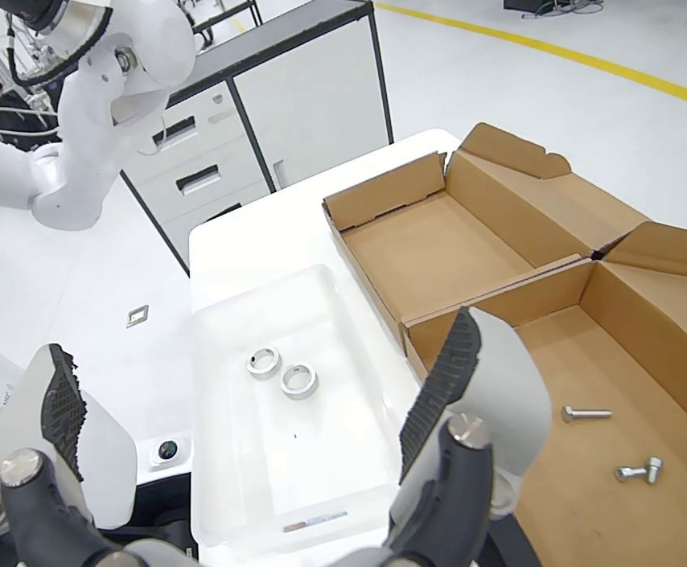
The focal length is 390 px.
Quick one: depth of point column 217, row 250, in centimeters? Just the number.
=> 80.4
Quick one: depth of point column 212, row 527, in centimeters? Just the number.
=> 37.7
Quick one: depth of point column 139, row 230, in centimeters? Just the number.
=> 255.7
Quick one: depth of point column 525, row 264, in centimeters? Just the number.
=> 55.9
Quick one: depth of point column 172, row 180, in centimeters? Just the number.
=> 105.2
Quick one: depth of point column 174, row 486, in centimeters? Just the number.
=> 75.4
